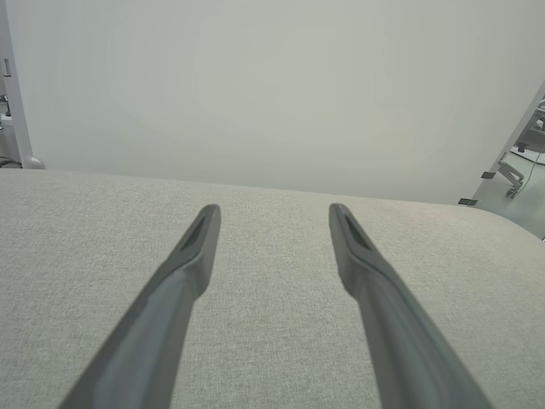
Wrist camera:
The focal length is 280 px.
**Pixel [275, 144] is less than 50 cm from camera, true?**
no

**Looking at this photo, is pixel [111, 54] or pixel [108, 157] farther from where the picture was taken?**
Pixel [108, 157] sits farther back.

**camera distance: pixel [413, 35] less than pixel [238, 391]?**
no

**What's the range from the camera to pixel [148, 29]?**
Around 50.6 cm.

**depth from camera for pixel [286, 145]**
67.3 cm, roughly.

